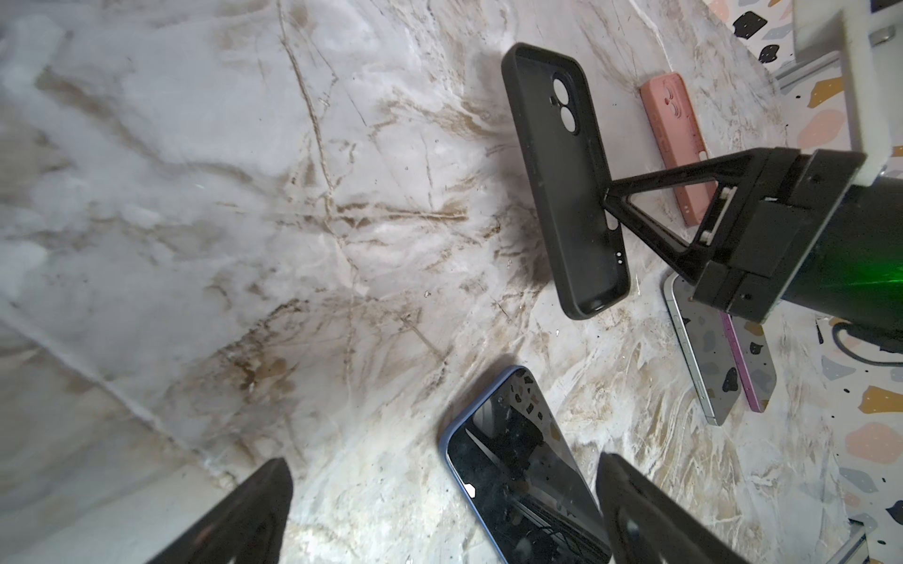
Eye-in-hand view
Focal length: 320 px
Query: Can you tell which is nearer the fingertips, the pink case at [677, 146] or the phone at [518, 469]?
Result: The phone
